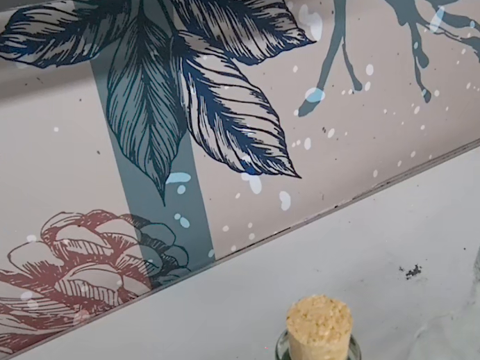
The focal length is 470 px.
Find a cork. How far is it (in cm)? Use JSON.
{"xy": [317, 318], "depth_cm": 15.3}
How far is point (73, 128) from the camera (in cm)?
44.1
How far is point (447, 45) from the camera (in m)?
0.658
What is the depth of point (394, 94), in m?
0.653
